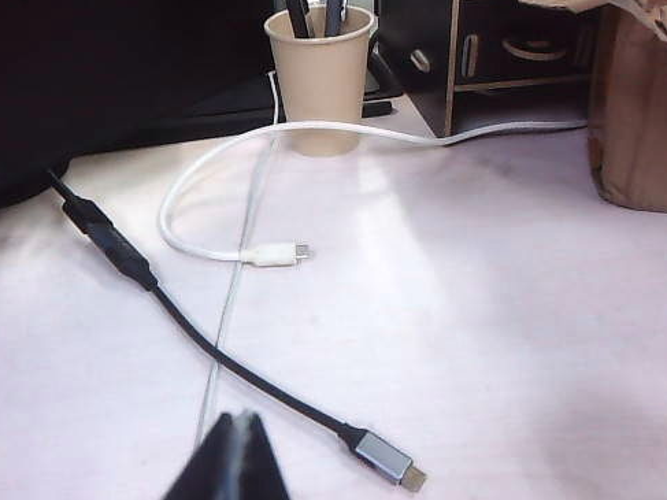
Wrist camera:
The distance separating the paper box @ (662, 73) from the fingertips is 32.7 cm.
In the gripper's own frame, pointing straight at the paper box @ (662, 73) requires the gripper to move down.
